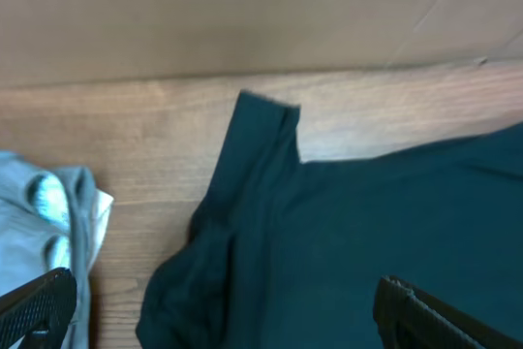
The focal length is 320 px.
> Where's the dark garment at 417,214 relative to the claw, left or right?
Right
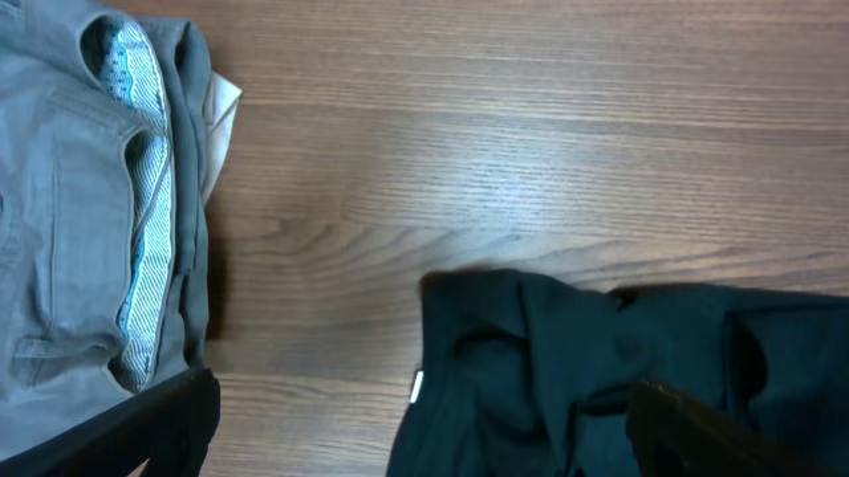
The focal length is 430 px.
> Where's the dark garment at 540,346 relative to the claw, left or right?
Right
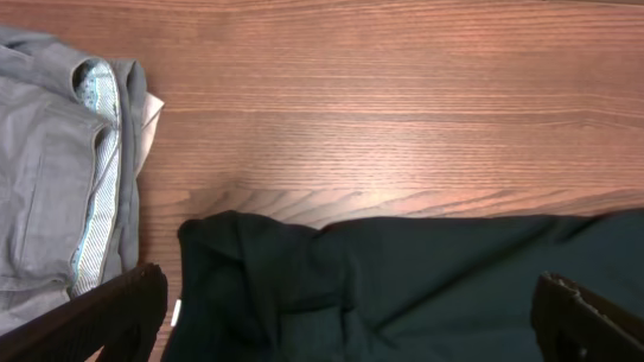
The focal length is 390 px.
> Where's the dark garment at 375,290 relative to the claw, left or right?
Right
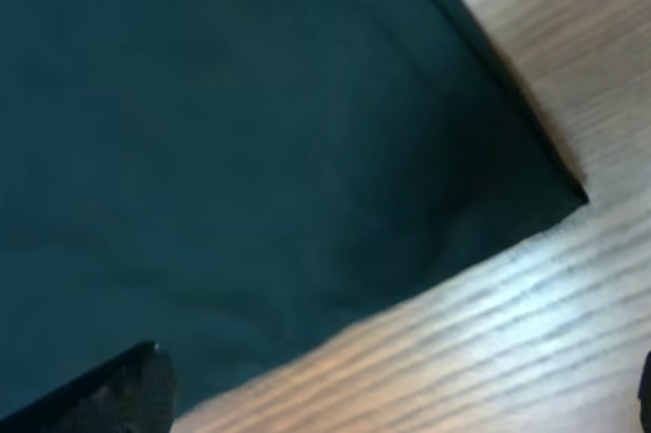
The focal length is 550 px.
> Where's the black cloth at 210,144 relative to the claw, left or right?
Left
